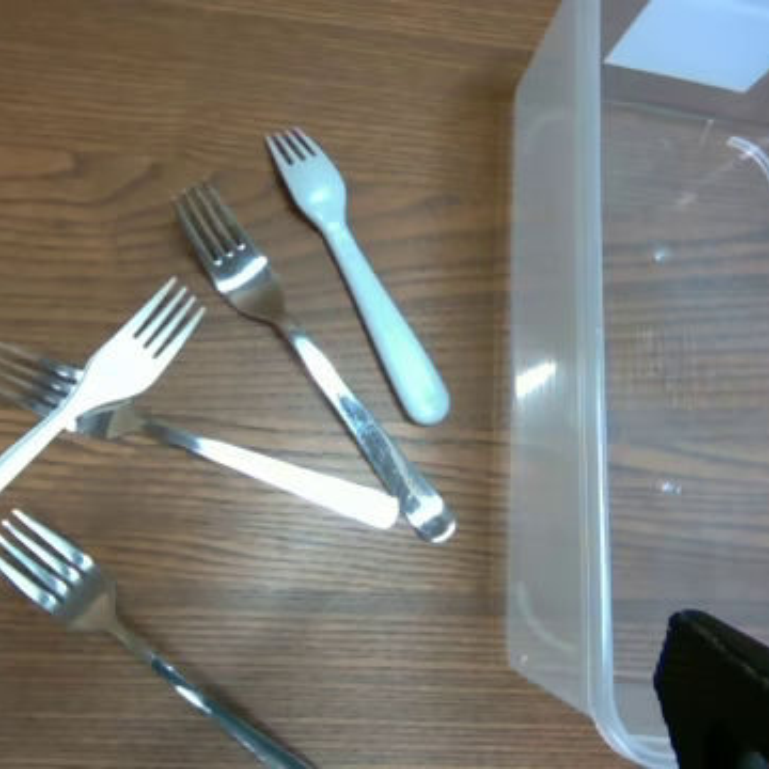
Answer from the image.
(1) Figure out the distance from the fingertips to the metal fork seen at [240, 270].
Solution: 23.9 cm.
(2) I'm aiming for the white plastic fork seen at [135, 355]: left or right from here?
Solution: Left.
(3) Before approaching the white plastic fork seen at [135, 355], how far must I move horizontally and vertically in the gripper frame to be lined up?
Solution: 8.3 cm to the left / 5.0 cm down.
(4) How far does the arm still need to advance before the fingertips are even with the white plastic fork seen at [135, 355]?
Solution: 20.8 cm.
